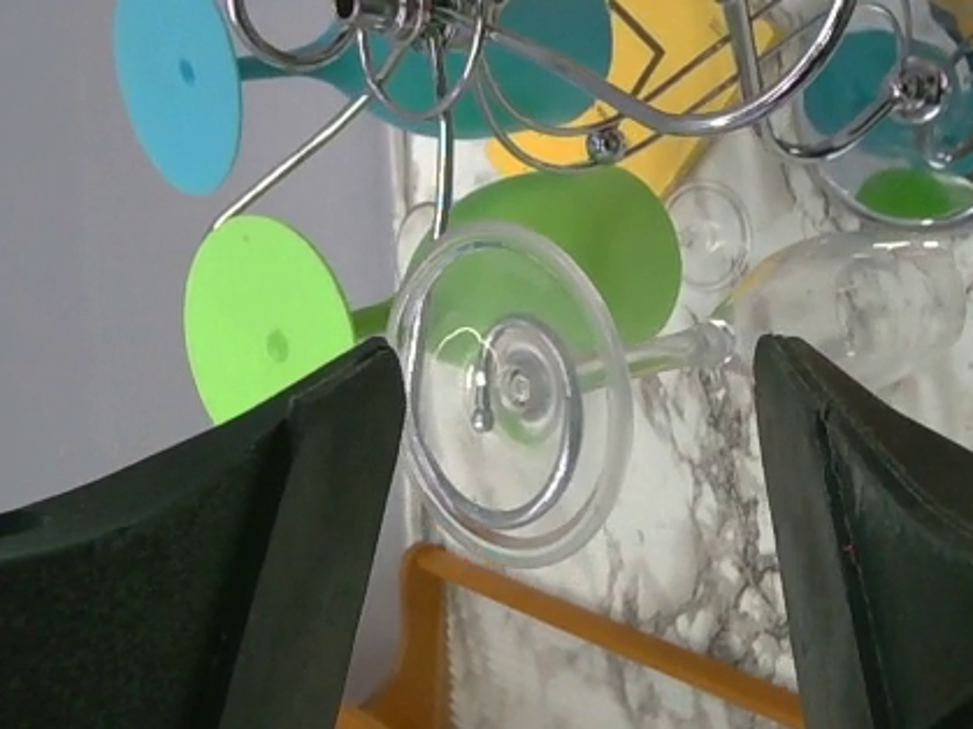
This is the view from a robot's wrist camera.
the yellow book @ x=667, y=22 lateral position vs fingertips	39 mm to the right.
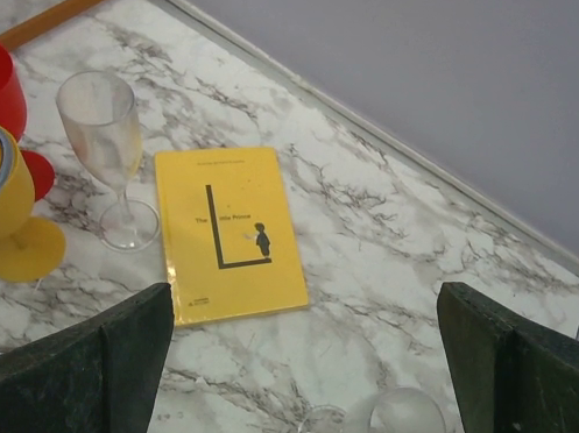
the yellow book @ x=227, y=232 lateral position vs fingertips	104 mm to the left.
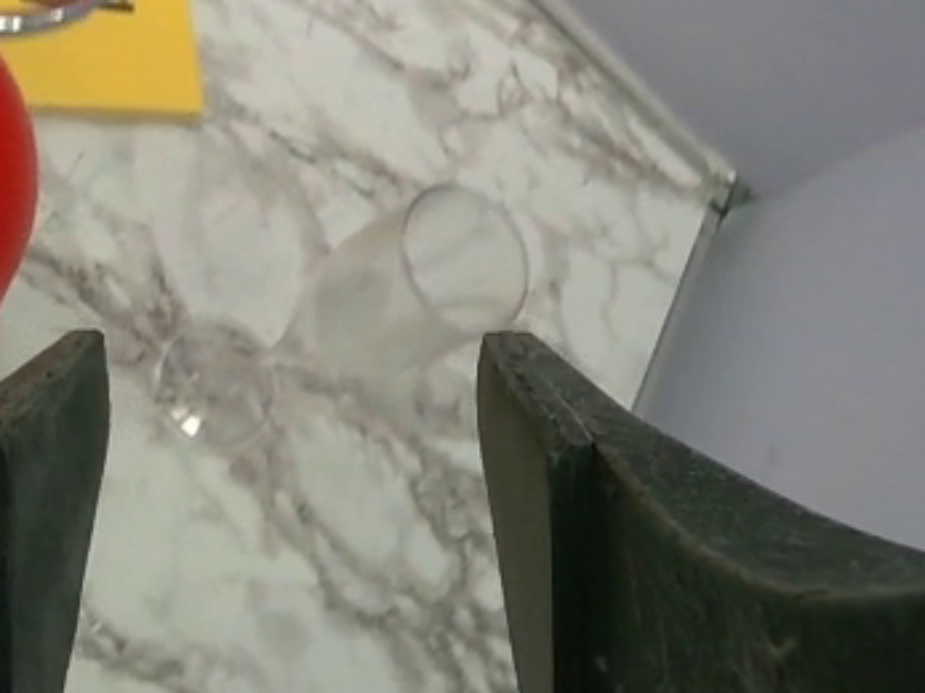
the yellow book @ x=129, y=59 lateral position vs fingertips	99 mm to the left.
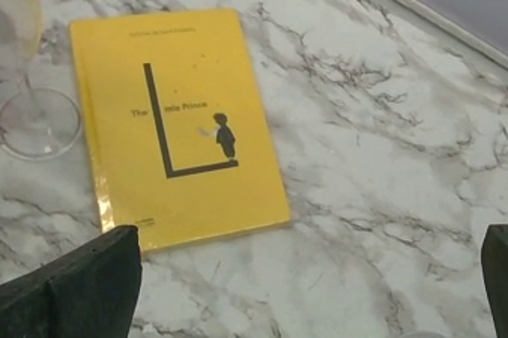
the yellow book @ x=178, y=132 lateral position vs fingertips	125 mm to the left.
